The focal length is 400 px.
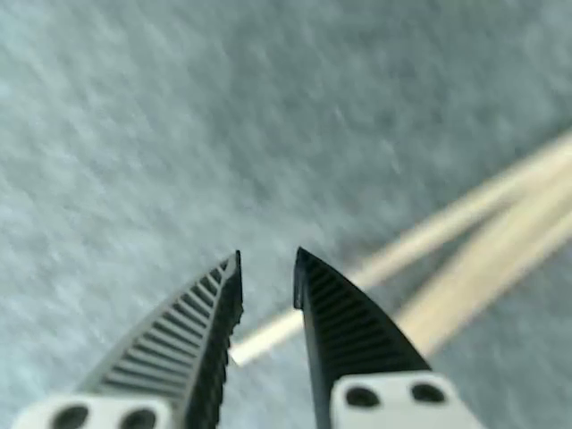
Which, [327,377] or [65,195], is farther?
[65,195]

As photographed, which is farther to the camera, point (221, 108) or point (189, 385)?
point (221, 108)

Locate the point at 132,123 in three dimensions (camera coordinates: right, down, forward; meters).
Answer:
(-0.048, -0.030, 0.128)

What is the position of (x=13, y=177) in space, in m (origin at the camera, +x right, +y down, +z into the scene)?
(-0.091, -0.014, 0.136)

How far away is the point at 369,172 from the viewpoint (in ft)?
0.431

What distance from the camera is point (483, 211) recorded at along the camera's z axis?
0.136 meters

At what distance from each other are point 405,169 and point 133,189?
9.0cm

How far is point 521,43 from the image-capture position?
11.8 centimetres

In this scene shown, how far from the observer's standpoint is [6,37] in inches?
4.75

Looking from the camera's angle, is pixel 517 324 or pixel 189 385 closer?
pixel 189 385

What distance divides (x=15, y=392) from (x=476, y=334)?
191mm

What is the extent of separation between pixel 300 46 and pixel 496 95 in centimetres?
6.1

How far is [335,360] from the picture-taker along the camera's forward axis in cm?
8.8

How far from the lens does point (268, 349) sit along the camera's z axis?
0.158 meters

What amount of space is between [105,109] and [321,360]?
9.9 centimetres

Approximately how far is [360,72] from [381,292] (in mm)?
77

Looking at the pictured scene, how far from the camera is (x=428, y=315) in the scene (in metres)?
0.151

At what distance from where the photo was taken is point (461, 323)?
0.498ft

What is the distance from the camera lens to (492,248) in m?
0.141

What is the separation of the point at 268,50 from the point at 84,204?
3.16 inches

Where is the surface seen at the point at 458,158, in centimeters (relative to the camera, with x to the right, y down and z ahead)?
(5.5, -1.9, 12.9)
